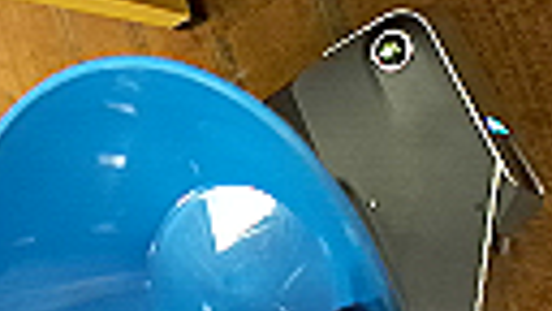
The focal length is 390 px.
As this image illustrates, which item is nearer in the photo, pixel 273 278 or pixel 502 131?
pixel 273 278

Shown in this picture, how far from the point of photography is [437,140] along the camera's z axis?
482mm

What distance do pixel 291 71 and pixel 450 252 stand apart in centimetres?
58.3

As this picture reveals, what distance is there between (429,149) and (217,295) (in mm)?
387

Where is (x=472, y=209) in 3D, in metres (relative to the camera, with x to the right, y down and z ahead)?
(0.240, 0.066, 0.462)

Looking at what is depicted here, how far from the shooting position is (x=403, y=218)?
51.4 centimetres

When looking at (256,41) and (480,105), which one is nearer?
(480,105)

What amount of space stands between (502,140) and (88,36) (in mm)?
1304

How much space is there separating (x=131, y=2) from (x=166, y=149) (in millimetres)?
798

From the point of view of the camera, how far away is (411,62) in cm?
49.7

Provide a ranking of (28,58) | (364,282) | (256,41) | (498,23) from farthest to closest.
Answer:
(28,58) > (256,41) > (498,23) > (364,282)

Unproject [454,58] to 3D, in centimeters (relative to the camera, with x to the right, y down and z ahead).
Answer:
(23.2, -12.6, 48.7)

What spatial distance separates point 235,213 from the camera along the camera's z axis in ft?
0.599

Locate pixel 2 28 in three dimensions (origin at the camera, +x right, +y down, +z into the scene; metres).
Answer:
(-1.091, -0.511, 1.638)

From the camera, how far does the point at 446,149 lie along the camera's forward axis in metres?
0.475

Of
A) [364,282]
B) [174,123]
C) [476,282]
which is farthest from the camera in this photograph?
[476,282]

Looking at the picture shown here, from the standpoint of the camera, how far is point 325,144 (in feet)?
1.920

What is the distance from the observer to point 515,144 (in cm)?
50.6

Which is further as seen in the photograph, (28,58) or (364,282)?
(28,58)

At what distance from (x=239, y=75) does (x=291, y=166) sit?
913mm

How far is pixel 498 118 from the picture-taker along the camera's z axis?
521 mm

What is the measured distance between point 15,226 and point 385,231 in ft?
1.483

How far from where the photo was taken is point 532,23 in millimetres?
643
